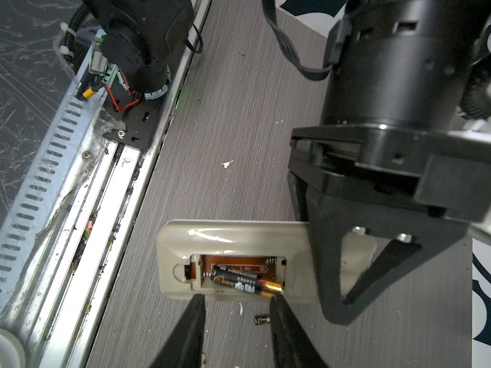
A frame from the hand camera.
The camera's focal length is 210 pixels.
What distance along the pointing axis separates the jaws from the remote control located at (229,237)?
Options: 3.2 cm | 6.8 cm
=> 3.2 cm
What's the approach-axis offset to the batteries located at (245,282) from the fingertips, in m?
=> 0.021 m
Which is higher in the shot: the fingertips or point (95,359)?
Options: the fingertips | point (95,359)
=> the fingertips
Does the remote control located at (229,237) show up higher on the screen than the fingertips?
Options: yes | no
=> yes
